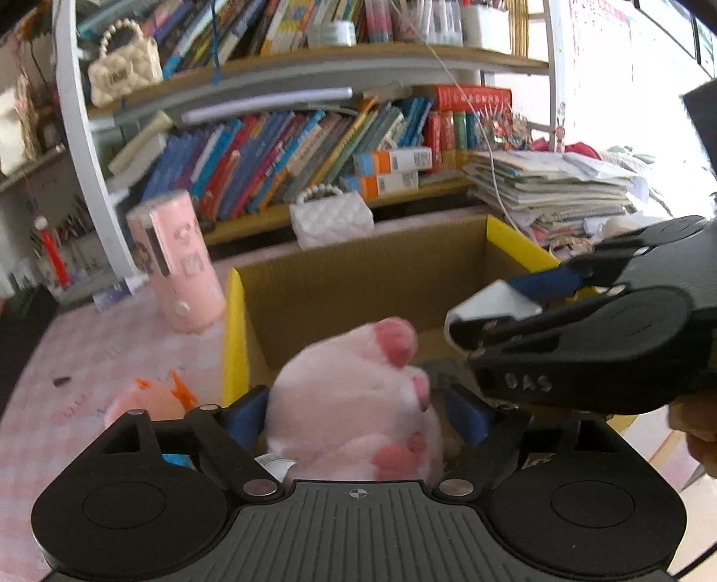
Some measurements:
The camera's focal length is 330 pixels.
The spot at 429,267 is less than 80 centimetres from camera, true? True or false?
true
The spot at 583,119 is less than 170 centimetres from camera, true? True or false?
true
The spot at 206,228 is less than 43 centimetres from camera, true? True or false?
false
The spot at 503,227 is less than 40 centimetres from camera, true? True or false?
true
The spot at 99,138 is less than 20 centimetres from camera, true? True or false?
false
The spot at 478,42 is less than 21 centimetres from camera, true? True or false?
false
